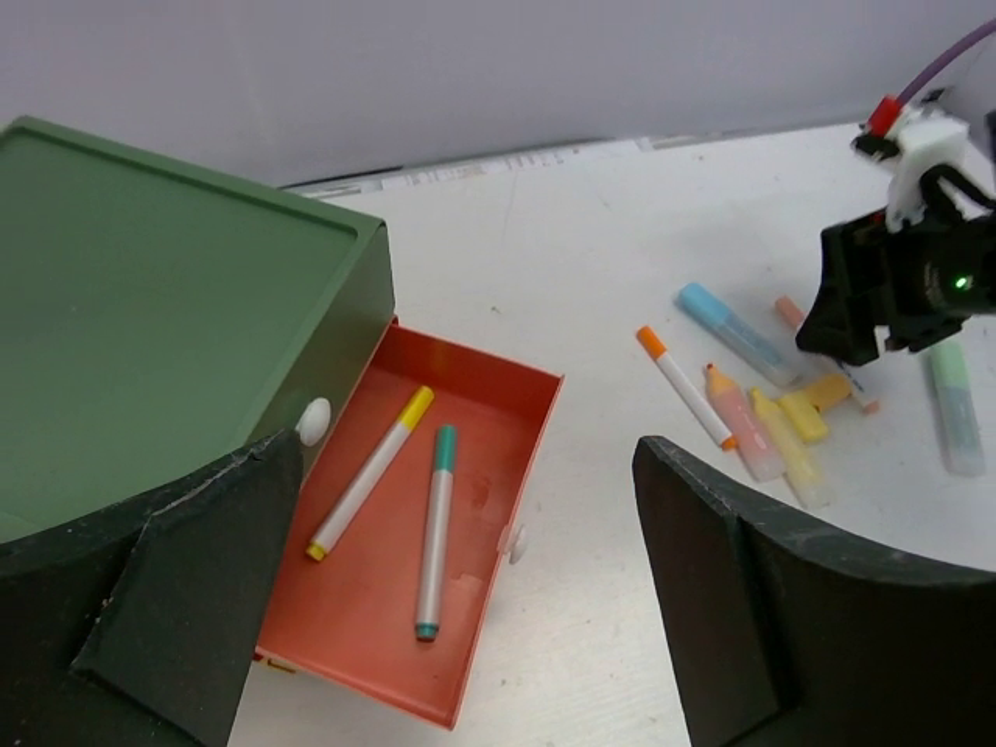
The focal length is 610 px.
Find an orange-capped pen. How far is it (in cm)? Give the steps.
Pixel: (682, 385)
Edge pixels: (640, 329), (731, 448)
Apparent size = √((731 − 640)² + (448 − 329)²) = 150 px
True size ≈ 12.2 cm
Distance from the camera = focal length × true size / apparent size = 610 × 12.2 / 150 = 49.6 cm
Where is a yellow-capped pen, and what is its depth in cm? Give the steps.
Pixel: (371, 473)
Edge pixels: (313, 557), (428, 387)
Apparent size = √((428 − 313)² + (557 − 387)²) = 205 px
True size ≈ 12.1 cm
Distance from the camera = focal length × true size / apparent size = 610 × 12.1 / 205 = 36.0 cm
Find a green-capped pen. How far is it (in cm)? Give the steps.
Pixel: (434, 534)
Edge pixels: (425, 640), (447, 425)
Apparent size = √((447 − 425)² + (640 − 425)²) = 216 px
True size ≈ 12.2 cm
Distance from the camera = focal length × true size / apparent size = 610 × 12.2 / 216 = 34.5 cm
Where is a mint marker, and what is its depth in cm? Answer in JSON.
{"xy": [953, 408], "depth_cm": 48.5}
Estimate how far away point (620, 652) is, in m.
0.39
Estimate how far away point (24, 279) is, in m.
0.26
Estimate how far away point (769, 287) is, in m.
0.56
